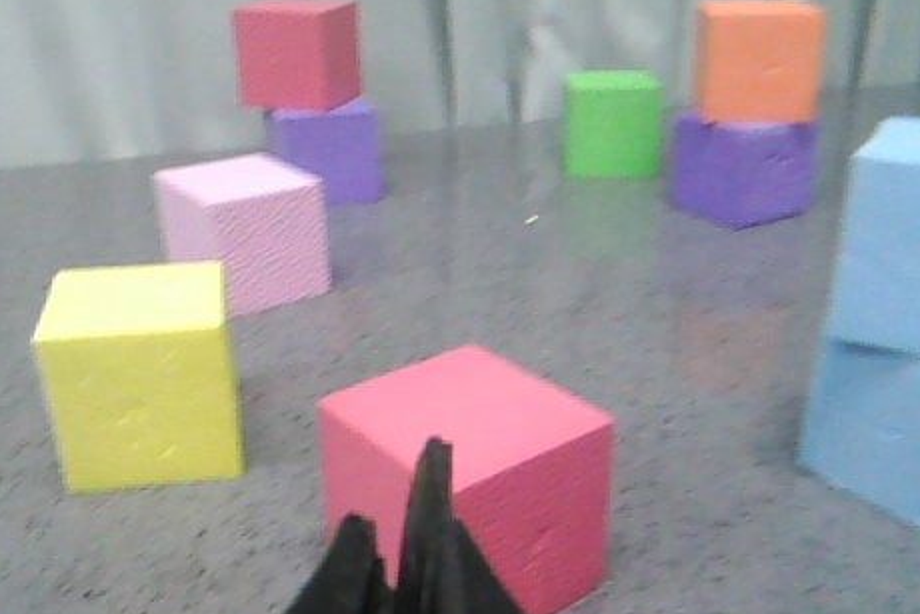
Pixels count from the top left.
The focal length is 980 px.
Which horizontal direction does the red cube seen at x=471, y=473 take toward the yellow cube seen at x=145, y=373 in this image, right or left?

Left

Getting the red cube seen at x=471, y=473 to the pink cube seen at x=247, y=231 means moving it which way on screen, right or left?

Left

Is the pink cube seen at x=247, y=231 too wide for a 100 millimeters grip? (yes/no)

No

